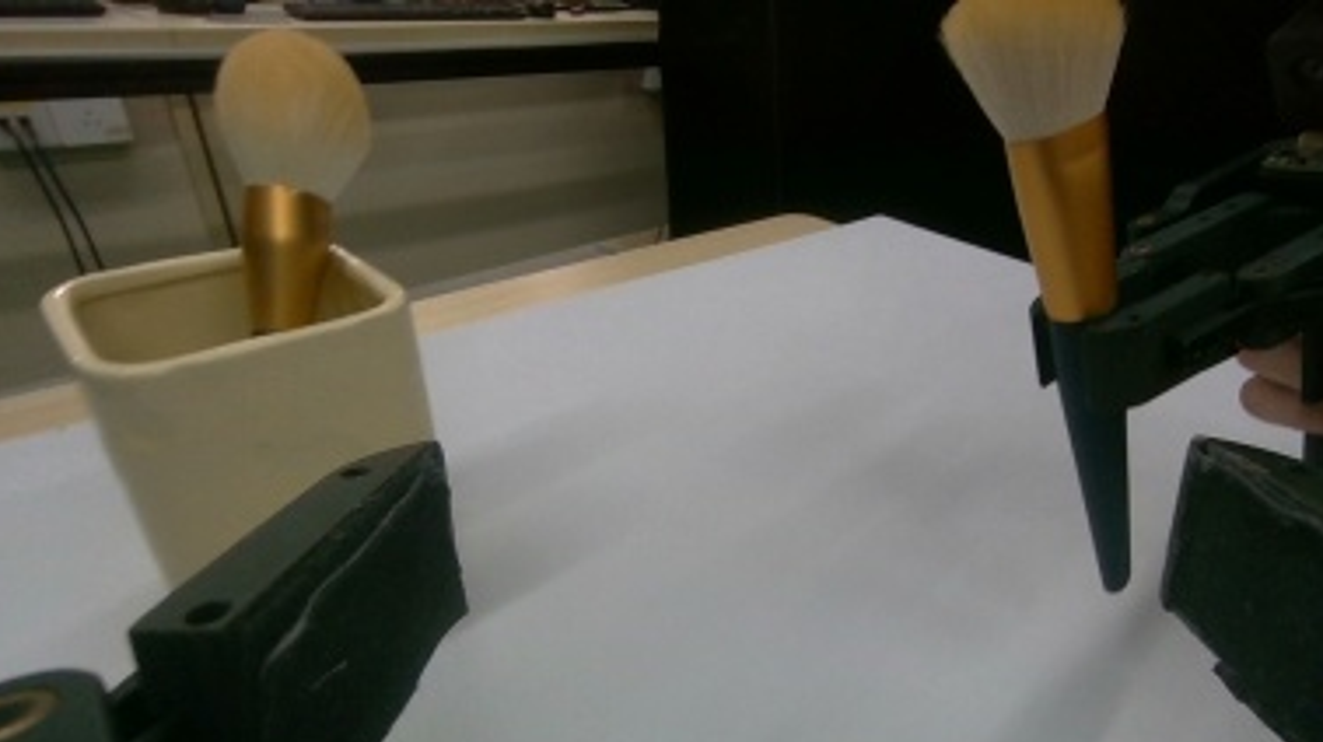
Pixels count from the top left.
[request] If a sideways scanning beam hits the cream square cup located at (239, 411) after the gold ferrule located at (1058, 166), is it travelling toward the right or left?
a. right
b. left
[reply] b. left
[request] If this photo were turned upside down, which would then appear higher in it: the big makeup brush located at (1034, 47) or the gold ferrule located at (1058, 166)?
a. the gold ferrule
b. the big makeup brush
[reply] a. the gold ferrule
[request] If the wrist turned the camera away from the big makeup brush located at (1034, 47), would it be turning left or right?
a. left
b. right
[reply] a. left
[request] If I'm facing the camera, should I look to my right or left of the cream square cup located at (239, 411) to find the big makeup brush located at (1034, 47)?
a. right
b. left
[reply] b. left
